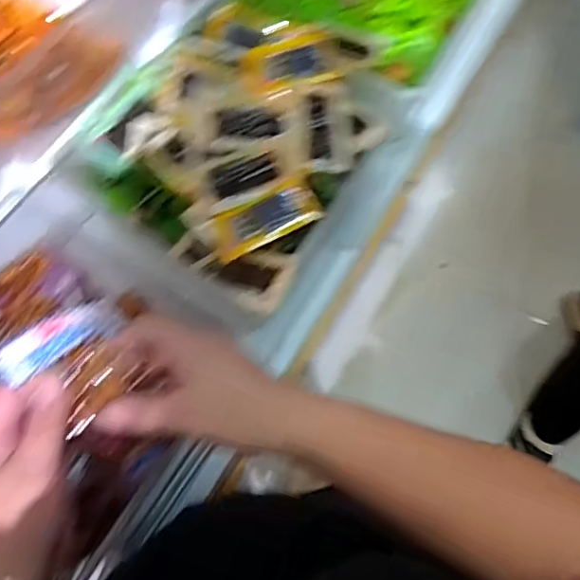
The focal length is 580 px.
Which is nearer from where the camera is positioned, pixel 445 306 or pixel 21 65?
pixel 21 65

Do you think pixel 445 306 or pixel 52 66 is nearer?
pixel 52 66

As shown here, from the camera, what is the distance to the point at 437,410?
1.37m

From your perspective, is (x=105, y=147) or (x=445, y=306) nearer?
(x=105, y=147)

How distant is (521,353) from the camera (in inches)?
54.73

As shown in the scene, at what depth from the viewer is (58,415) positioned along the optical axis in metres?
0.33

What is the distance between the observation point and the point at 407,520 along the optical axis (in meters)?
0.33

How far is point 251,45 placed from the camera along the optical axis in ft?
2.09

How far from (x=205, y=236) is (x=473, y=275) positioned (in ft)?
3.04

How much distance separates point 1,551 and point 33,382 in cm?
8.5

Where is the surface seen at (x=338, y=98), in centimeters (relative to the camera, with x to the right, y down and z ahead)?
(5.4, -21.6, 62.7)

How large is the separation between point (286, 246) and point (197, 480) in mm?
261

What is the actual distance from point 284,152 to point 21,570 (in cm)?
43.2

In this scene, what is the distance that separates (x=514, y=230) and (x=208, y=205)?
974 mm

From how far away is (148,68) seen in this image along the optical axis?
644 millimetres

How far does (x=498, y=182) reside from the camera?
53.05 inches

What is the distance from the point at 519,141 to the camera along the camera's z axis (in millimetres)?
1339

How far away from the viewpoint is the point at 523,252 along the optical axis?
136.0cm

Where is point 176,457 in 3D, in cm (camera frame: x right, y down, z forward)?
(-12.0, 17.1, 63.2)

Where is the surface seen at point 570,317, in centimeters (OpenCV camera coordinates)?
(65.6, 5.6, 140.6)

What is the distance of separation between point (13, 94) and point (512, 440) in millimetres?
1209
